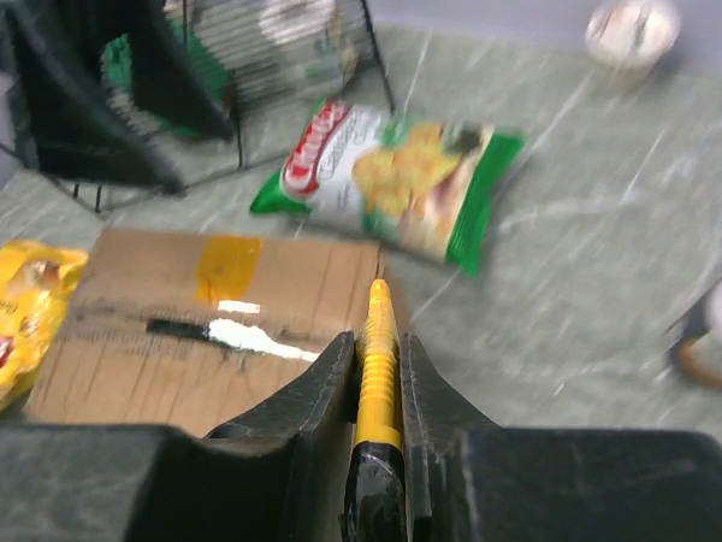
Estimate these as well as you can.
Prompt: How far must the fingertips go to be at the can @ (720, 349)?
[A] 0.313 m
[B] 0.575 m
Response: A

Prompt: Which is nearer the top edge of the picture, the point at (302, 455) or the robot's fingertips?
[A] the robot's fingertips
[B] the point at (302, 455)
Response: A

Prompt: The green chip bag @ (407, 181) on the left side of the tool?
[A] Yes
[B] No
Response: B

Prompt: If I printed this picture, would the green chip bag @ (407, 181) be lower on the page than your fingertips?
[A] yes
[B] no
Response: B

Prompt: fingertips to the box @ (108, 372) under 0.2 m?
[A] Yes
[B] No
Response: B

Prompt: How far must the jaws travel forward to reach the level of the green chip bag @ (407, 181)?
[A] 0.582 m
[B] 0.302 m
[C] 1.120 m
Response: B

